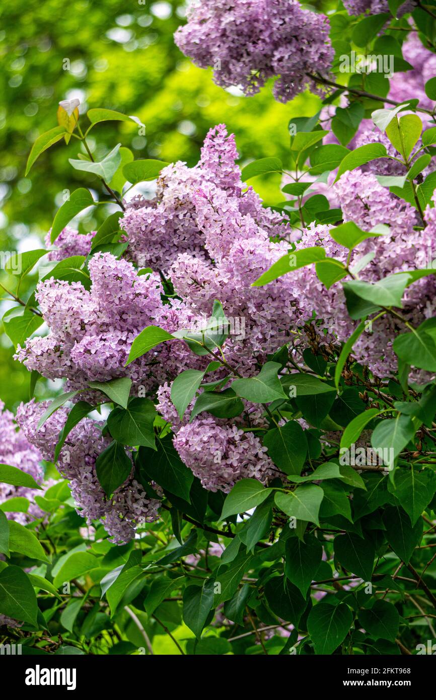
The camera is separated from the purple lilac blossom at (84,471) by 96 centimeters.
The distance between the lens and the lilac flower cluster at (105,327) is 92 centimeters.
